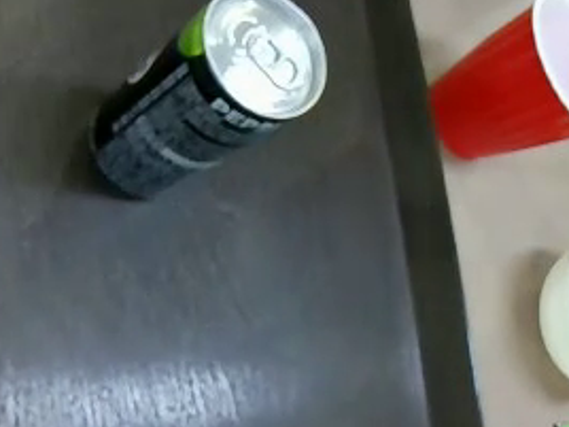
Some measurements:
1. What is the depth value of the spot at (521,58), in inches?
Somewhere near 16.7 inches.
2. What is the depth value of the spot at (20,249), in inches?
Somewhere near 12.7 inches.
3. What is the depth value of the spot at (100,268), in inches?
Somewhere near 13.5 inches.
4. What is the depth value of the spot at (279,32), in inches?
Somewhere near 10.9 inches.
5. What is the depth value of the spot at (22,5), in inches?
Somewhere near 13.6 inches.
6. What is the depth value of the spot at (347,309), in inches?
Somewhere near 16.7 inches.
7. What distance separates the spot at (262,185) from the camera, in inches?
The depth is 16.1 inches.
